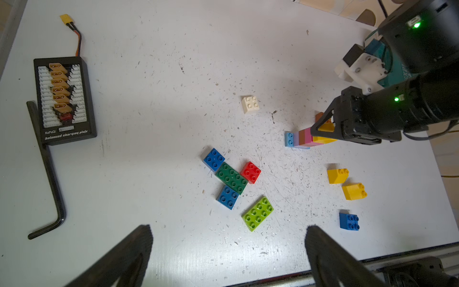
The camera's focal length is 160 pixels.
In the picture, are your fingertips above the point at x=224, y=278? yes
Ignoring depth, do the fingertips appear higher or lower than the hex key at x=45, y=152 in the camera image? lower
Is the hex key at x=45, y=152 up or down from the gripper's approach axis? down
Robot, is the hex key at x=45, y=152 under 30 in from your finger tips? yes
